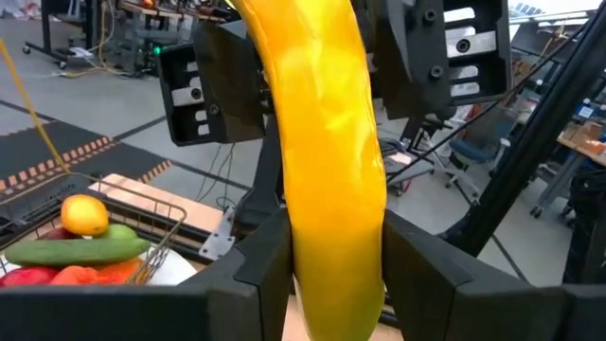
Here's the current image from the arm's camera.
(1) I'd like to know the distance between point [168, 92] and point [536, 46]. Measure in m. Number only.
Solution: 5.101
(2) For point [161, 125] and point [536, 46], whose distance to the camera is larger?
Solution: point [536, 46]
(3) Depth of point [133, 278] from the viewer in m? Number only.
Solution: 0.437
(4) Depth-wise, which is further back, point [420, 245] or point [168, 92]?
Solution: point [168, 92]
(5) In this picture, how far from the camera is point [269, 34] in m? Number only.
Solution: 0.089
